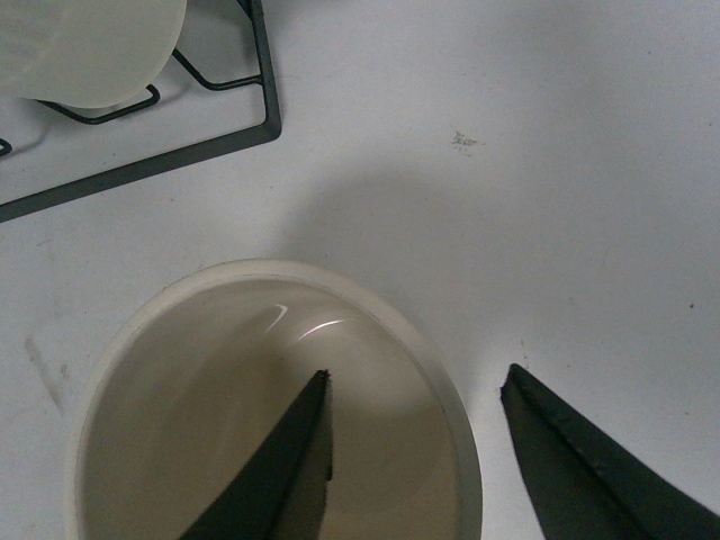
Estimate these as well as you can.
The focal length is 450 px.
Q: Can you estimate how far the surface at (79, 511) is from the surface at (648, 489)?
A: That's roughly 11.1 centimetres.
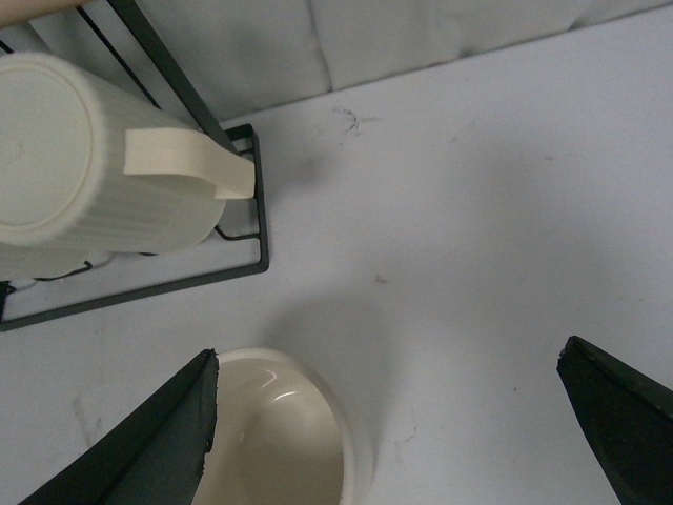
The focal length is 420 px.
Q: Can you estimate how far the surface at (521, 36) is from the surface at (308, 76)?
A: That's roughly 16.9 centimetres.
